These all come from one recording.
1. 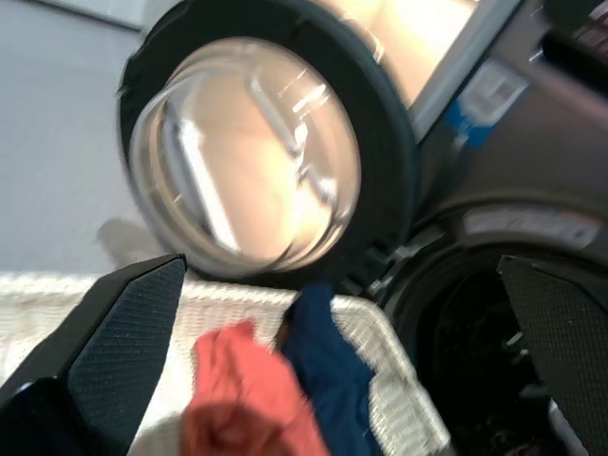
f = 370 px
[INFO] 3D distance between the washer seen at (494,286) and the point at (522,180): 11.8 centimetres
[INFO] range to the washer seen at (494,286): 39.9 centimetres
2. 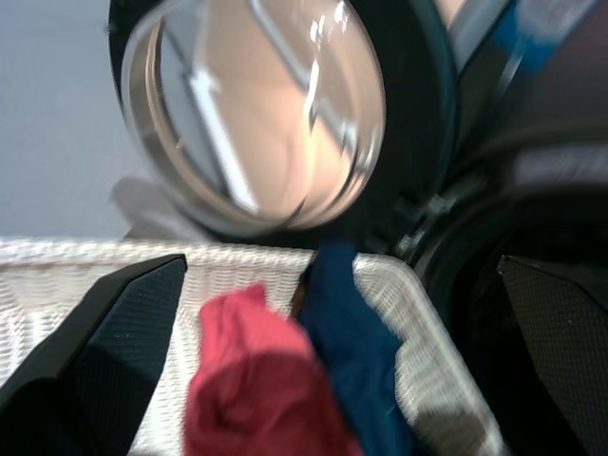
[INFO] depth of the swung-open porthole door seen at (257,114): 37.0 centimetres
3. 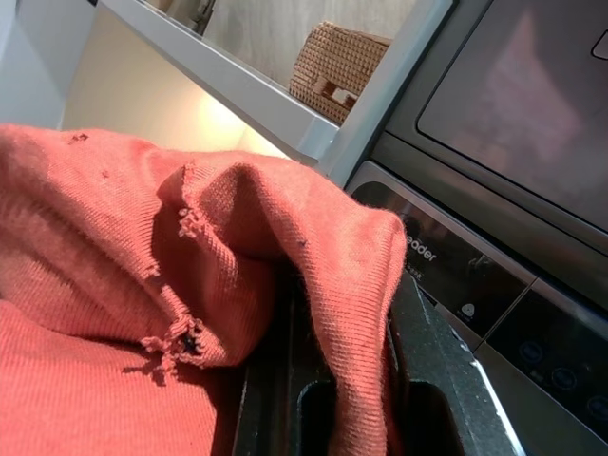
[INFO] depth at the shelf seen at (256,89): 39.9 centimetres
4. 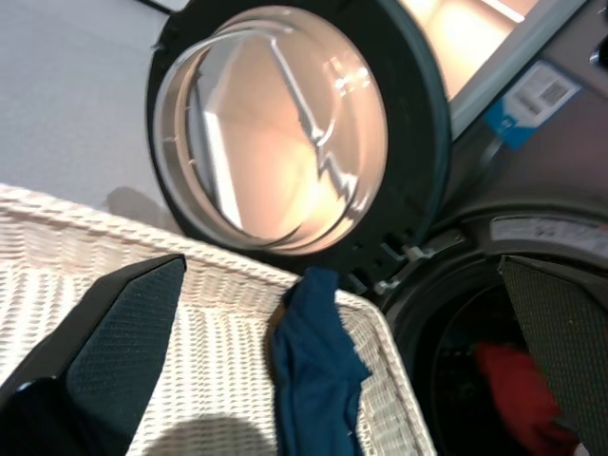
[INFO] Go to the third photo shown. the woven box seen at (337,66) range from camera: 57.3 centimetres
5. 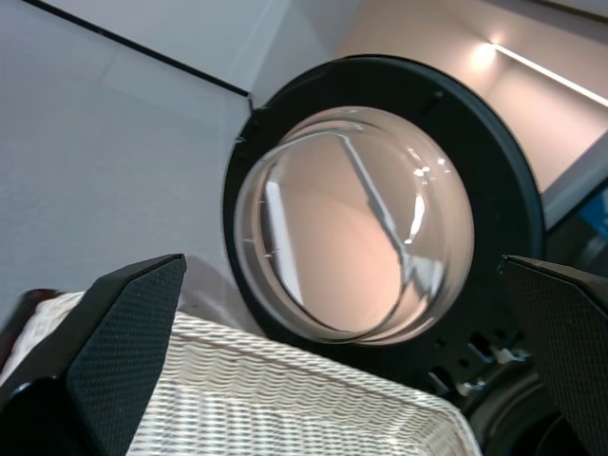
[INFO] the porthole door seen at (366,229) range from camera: 40.6 centimetres
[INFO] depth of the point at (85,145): 90.6 centimetres
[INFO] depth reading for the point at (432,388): 42.0 centimetres
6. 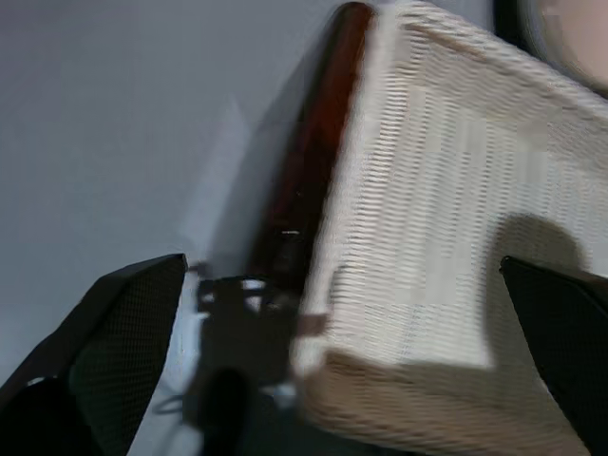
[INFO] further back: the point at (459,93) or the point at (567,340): the point at (459,93)
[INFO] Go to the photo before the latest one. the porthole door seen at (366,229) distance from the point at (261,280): 14.2 centimetres
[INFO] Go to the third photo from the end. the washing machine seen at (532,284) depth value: 9.5 centimetres
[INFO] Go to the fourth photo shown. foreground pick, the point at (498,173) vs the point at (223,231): the point at (498,173)
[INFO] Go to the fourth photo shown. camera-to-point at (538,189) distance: 34.6 centimetres
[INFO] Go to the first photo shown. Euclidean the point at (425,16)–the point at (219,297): 38.2 centimetres
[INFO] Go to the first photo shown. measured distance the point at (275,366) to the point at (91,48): 140.6 centimetres
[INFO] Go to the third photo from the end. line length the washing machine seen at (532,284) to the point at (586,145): 30.1 centimetres
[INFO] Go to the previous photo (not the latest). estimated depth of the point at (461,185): 36.3 centimetres
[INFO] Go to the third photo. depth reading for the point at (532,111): 28.1 centimetres
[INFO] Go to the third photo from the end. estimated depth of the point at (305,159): 40.7 centimetres
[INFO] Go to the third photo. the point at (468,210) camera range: 30.3 centimetres
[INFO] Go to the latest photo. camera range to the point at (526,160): 35.3 centimetres
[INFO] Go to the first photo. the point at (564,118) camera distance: 32.1 centimetres
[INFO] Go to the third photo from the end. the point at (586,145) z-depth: 31.6 centimetres
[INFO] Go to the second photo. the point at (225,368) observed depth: 29.7 centimetres
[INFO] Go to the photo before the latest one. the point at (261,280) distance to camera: 45.3 centimetres
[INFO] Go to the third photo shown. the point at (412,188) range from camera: 33.9 centimetres
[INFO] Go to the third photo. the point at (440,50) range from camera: 33.2 centimetres
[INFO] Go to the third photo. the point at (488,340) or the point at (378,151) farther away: the point at (378,151)
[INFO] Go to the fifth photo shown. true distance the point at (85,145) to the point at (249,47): 88.9 centimetres
